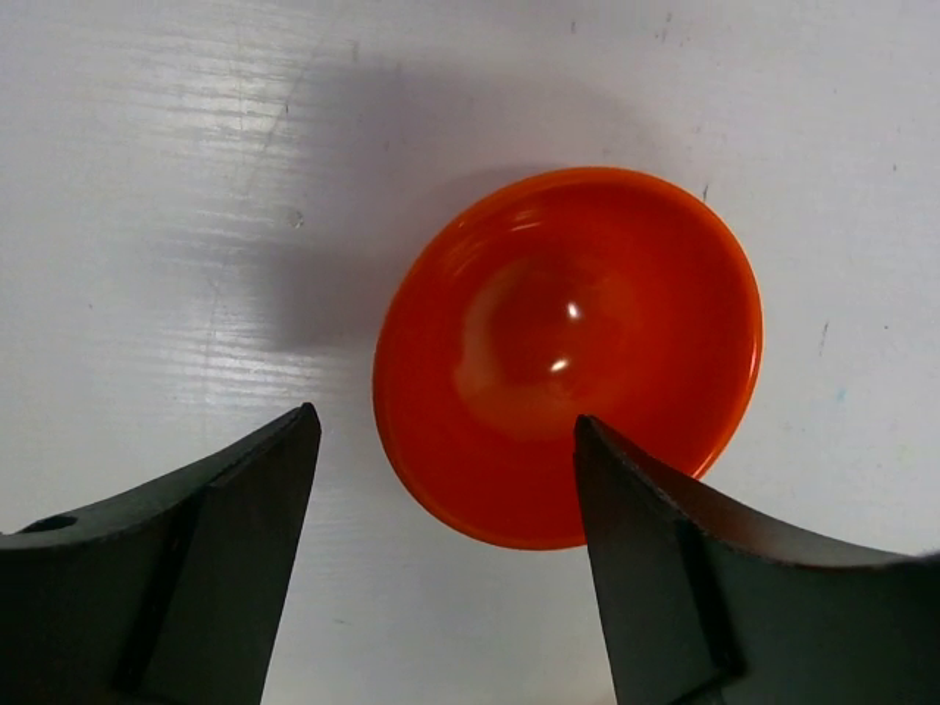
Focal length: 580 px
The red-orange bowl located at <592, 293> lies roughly 6.5 centimetres from the fingertips.
